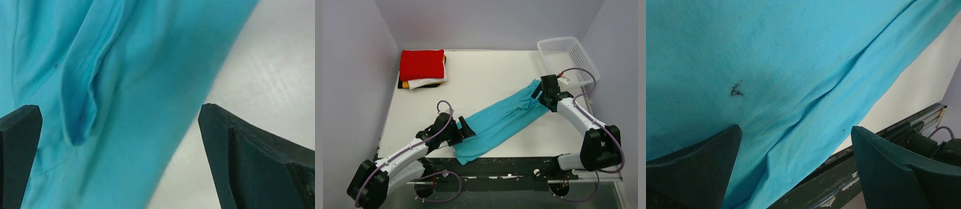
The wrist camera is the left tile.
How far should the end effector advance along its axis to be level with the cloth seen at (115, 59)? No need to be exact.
3 inches.
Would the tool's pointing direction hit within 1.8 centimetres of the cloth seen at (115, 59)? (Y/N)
N.
